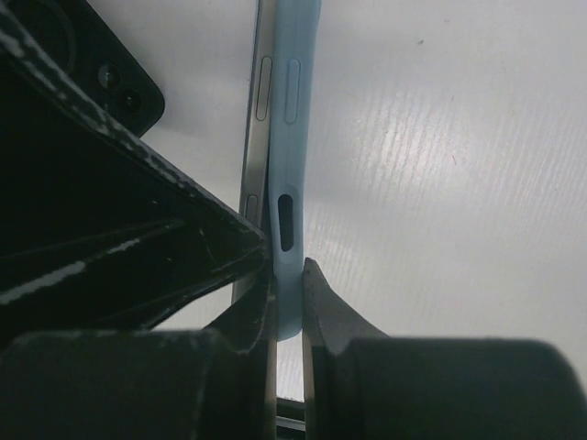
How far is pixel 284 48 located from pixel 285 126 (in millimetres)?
20

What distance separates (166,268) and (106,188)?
0.082 ft

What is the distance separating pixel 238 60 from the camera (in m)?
0.204

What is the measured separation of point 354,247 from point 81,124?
18.6cm

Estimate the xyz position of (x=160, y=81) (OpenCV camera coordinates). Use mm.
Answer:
(-79, -85, 211)

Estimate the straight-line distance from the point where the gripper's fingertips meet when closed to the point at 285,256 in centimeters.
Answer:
3.6

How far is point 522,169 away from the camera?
0.205 meters

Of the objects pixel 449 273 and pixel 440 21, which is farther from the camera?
pixel 449 273

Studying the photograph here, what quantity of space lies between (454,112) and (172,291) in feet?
0.595

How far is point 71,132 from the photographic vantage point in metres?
0.063

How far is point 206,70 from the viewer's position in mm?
207

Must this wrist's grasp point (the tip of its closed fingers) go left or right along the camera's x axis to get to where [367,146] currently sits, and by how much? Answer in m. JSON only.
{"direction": "right", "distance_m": 0.044}

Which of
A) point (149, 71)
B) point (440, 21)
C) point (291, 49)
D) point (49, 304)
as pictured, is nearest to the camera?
point (49, 304)

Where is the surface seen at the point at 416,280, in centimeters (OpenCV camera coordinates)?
(7.9, 3.7, 23.2)

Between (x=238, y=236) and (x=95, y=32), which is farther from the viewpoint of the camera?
(x=95, y=32)

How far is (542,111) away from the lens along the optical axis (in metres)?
0.195

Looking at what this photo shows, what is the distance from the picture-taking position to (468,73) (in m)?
0.194

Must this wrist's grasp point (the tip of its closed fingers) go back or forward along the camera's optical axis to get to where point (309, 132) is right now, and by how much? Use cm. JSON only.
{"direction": "forward", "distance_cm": 6.2}

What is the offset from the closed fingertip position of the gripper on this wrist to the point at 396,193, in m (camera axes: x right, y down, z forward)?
(0.063, -0.036, 0.068)

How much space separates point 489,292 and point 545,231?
5.0cm

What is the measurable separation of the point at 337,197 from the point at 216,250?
0.443 feet

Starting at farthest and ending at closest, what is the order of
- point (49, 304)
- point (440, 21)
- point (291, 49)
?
point (440, 21)
point (291, 49)
point (49, 304)

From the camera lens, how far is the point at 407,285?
0.765 ft

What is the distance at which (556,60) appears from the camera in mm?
187

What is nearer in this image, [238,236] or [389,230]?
[238,236]

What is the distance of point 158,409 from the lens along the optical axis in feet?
0.098

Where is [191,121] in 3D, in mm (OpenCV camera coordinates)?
(-63, -63, 217)
